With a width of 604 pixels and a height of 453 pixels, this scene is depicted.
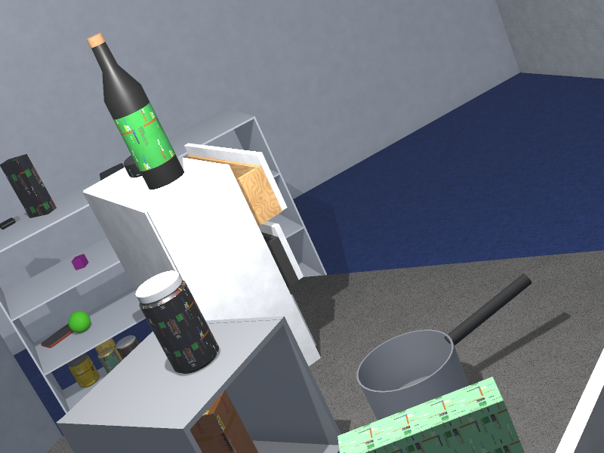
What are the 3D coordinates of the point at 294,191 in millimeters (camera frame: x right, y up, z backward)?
(-42, 188, -4998)

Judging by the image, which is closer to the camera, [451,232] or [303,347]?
[303,347]

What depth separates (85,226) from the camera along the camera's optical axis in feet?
15.172

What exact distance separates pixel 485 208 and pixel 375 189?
84.3 centimetres

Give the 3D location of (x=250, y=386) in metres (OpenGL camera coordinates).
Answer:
(-0.089, -0.275, -1.597)

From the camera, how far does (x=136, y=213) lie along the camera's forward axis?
5.613 ft

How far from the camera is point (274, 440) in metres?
1.642

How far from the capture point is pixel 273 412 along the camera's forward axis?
5.250ft

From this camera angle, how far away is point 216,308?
1740 millimetres

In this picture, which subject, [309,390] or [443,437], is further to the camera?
[309,390]

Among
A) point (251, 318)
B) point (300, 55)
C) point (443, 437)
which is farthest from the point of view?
point (300, 55)

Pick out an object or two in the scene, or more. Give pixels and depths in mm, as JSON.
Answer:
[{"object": "jar", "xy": [177, 322], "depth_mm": 1388}, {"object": "bottle", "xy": [136, 120], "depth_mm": 1723}]

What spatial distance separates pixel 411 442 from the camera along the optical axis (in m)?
1.238

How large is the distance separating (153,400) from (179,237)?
379 millimetres

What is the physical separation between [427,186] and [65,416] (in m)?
3.093

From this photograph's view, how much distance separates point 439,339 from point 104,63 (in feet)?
2.558

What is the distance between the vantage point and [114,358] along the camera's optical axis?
2.778 metres

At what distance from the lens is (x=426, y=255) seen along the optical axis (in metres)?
3.717
